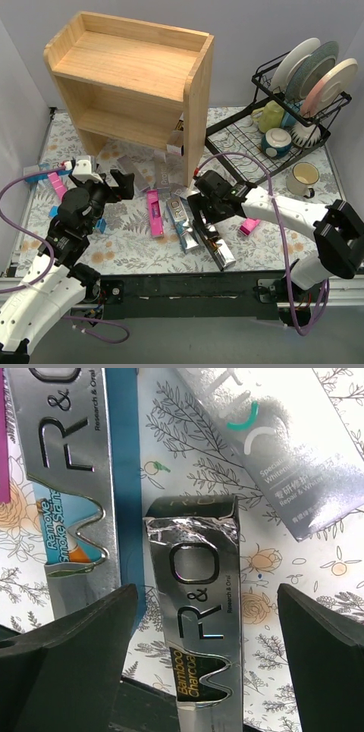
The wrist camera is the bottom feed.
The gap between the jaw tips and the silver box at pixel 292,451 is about 0.076 metres.
